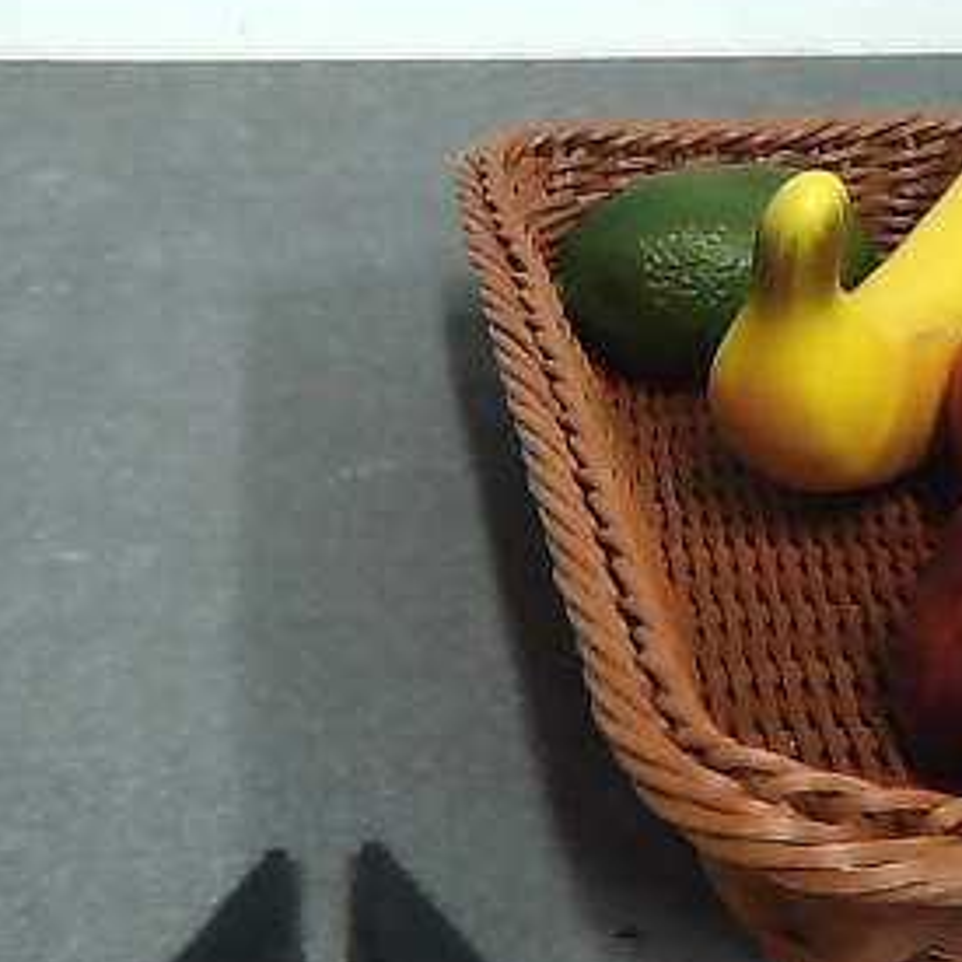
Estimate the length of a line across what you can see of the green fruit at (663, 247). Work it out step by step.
True size: about 5.5 cm
Edge pixels: (613, 366), (698, 166)
Size in pixels = sqrt((698 - 613)^2 + (366 - 166)^2) = 217 px
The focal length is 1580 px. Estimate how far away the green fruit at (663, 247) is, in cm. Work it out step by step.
Depth = focal length * true size / size in pixels = 1580 * 5.5 / 217 = 40.0 cm
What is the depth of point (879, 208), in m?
0.452
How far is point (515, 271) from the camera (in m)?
0.369
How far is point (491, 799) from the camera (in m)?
0.306
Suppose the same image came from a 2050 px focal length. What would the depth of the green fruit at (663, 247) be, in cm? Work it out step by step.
Depth = focal length * true size / size in pixels = 2050 * 5.5 / 217 = 52.0 cm
